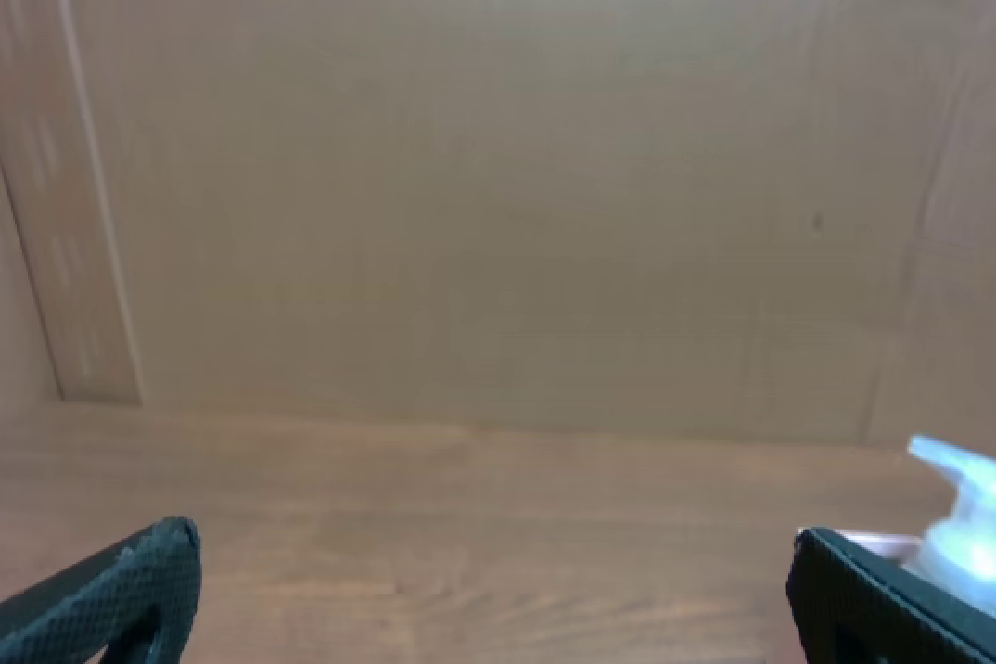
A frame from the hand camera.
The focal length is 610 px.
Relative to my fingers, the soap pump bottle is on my right.
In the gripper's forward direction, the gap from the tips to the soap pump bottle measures 141 mm.
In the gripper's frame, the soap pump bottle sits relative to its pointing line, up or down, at 152 mm down.
